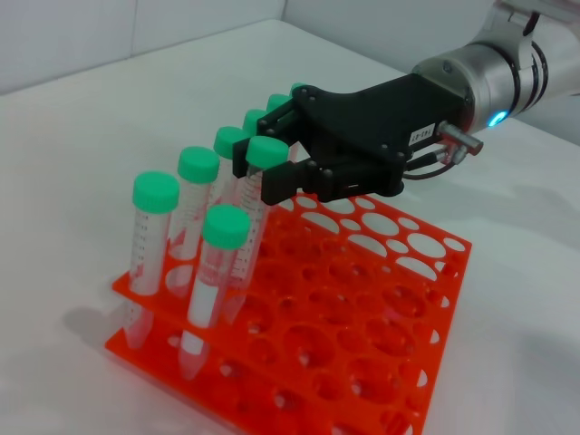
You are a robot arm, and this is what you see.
Query: What's the distance from my viewpoint to pixel (229, 60)?
[a] 0.159 m
[b] 0.074 m
[c] 0.730 m
[d] 0.340 m
Result: c
Query: From the camera's viewpoint, is pixel (560, 392) closer in than pixel (114, 415)?
[a] No
[b] Yes
Result: a
Query: Is pixel (63, 318) at less than 0.24 m from the camera?
[a] No
[b] Yes
Result: a
